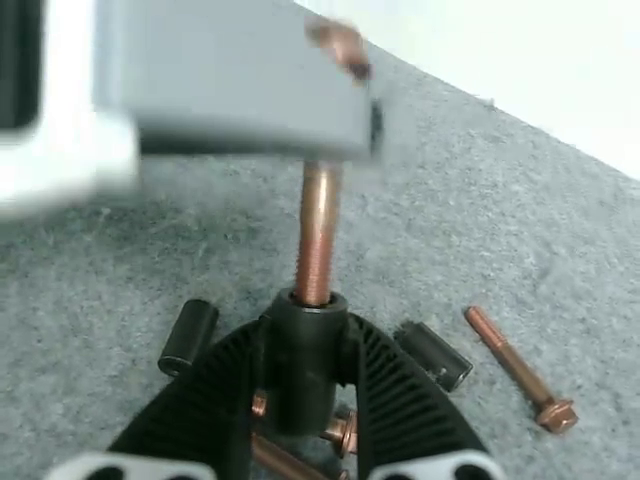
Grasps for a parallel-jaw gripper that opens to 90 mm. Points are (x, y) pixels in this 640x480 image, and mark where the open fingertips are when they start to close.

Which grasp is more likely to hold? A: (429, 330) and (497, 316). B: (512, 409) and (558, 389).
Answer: B

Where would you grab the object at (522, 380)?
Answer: [[492, 395], [558, 373]]

